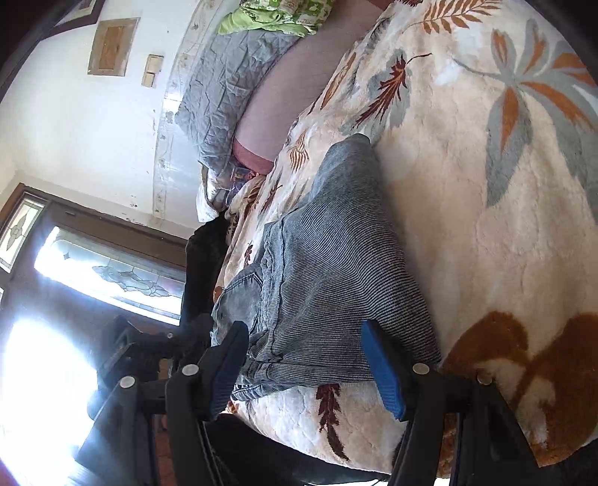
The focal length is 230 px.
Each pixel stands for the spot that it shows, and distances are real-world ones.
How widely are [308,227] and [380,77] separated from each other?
22.0cm

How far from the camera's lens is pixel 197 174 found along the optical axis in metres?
1.08

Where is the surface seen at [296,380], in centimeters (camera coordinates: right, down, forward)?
(-0.5, 8.6, 15.5)

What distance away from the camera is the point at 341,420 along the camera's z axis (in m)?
0.12

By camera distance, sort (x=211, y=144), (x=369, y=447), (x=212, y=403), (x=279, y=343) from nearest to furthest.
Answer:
1. (x=212, y=403)
2. (x=369, y=447)
3. (x=279, y=343)
4. (x=211, y=144)

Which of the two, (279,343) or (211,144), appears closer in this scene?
(279,343)

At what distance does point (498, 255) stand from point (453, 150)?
0.07m

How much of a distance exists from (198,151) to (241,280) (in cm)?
62.1

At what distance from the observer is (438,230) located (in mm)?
100

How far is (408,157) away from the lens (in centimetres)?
13.4

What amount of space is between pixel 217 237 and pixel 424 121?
3.009 ft

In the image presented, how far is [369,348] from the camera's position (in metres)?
0.10

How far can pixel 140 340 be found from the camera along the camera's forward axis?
0.438 ft

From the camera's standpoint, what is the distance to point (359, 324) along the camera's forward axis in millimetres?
120

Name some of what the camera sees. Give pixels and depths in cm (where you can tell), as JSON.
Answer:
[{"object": "stained-glass window", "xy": [111, 269]}, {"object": "blanket", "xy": [486, 186], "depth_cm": 7.6}]

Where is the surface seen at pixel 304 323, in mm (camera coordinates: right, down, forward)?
(1, 42, 156)

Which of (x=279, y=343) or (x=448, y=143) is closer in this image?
(x=448, y=143)

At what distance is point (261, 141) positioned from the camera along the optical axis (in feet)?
2.13
